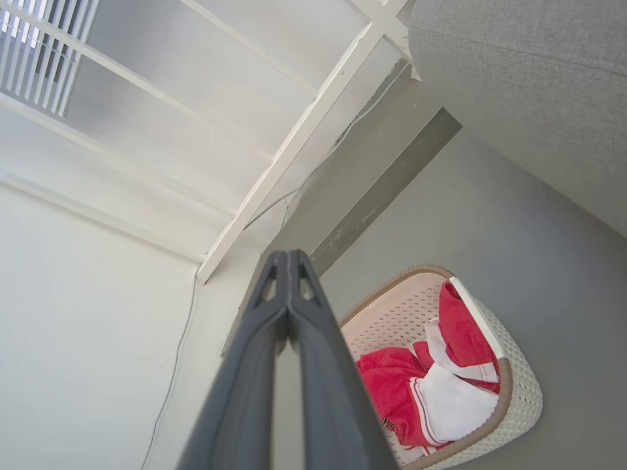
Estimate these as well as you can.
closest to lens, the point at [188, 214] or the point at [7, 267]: point at [7, 267]
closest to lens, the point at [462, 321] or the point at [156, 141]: point at [462, 321]
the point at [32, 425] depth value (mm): 729
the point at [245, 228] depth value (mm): 1010
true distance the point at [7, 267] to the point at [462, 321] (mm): 1023
